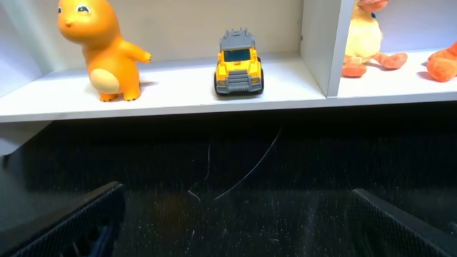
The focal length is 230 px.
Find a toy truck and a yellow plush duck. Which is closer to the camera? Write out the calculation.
Toy truck: pixel (238, 76), depth ≈ 27.9 cm
Yellow plush duck: pixel (365, 34), depth ≈ 31.6 cm
Depths: 27.9 < 31.6
Answer: toy truck
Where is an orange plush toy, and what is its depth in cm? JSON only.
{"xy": [89, 28], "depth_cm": 26.5}
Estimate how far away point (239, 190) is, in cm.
29.4
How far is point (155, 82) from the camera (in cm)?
38.3
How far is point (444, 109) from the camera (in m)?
0.391
